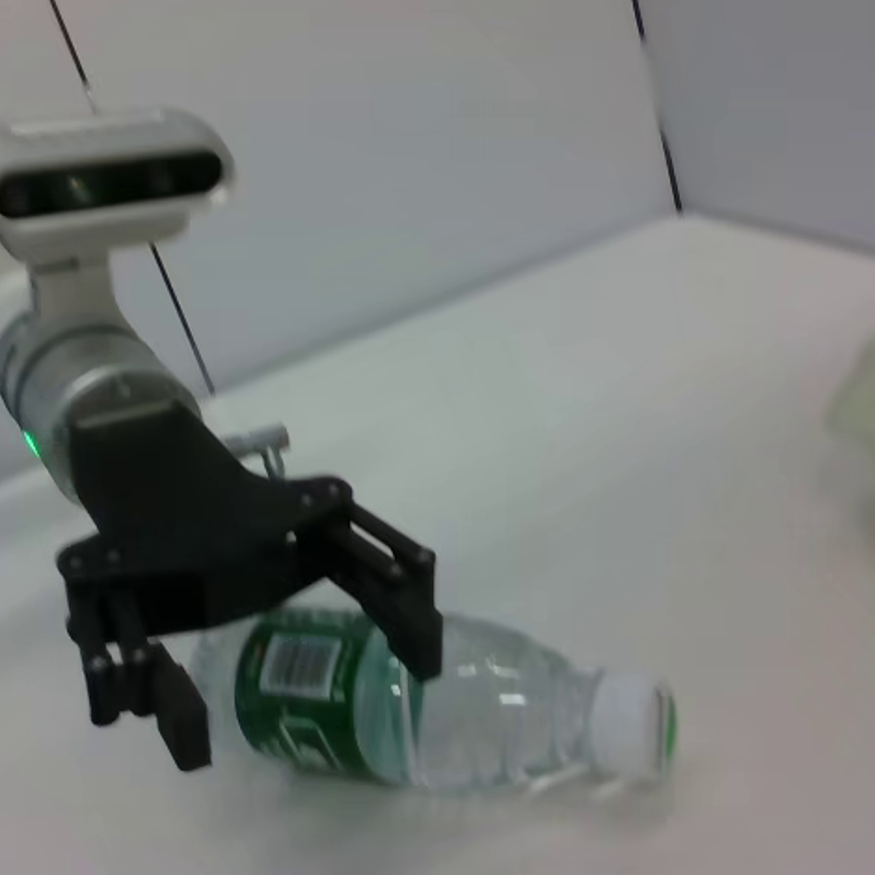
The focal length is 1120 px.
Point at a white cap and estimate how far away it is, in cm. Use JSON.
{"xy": [633, 715], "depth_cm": 34.5}
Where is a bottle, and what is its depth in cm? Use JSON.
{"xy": [302, 687], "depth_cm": 39.9}
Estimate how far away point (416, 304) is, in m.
0.898
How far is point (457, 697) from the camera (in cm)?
37.9
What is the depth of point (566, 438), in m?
0.624
